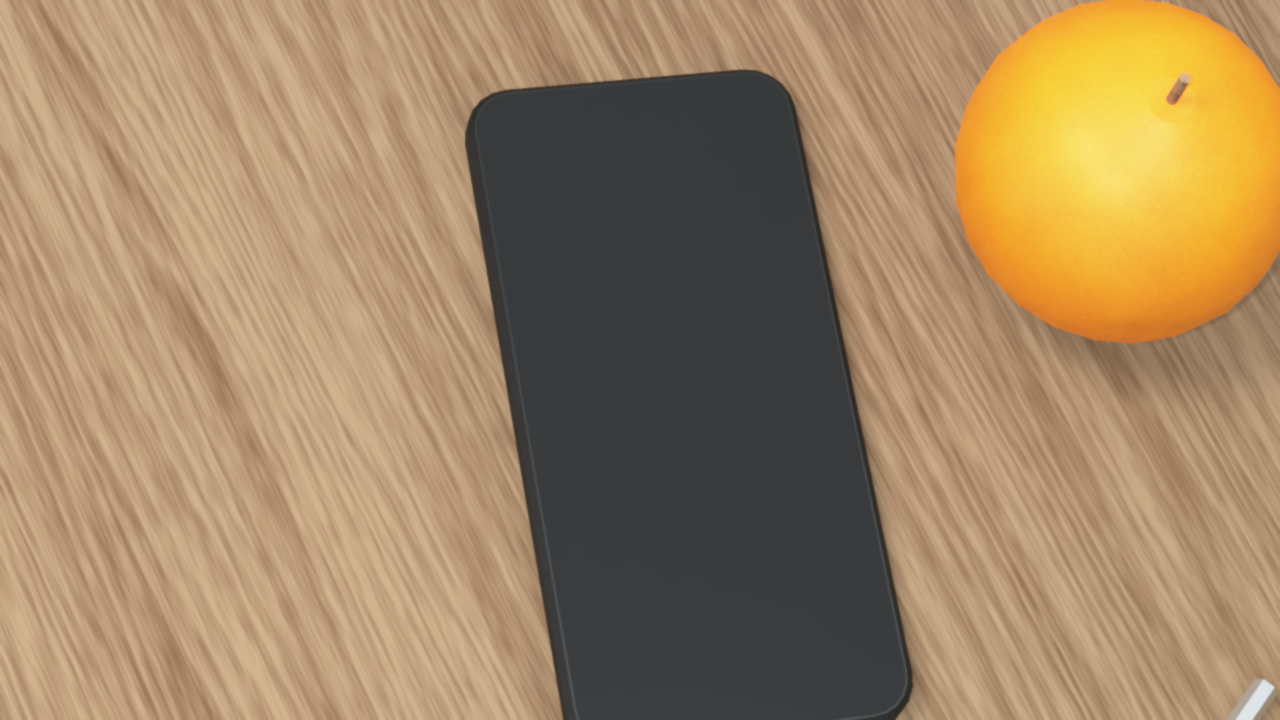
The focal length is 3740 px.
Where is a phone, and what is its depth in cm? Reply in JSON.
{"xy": [684, 404], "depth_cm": 81.7}
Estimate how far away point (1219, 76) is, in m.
0.800
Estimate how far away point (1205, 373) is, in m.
0.849
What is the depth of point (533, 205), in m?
0.830
